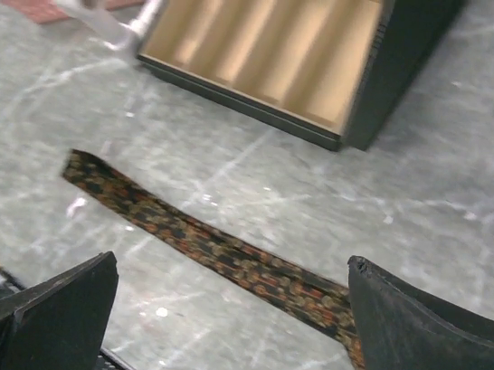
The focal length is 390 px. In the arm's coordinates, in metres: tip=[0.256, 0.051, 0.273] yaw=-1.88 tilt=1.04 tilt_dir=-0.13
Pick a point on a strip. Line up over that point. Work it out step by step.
Strip: at (313, 298)
Where the gripper would land: (317, 269)
Offset right in the picture ~ -0.003 m
Offset up in the picture ~ -0.029 m
Picture right, in the arm's axes = (cos(yaw), sin(yaw)) = (cos(-1.88), sin(-1.88)) = (-0.304, -0.953)
Picture up, in the arm's axes = (-sin(yaw), cos(yaw)) = (0.953, -0.304)
Move = offset right * picture right + offset up * picture up = -0.003 * (-0.304, -0.953) + (-0.029) * (0.953, -0.304) = (-0.027, 0.012) m
Goal = tip + move = (0.256, 0.051) + (-0.027, 0.012) = (0.229, 0.063) m
Length of the move = sqrt((-0.027)**2 + 0.012**2) = 0.030 m
Lined up before the move (within 0.02 m)? 0.030 >= 0.02, so no
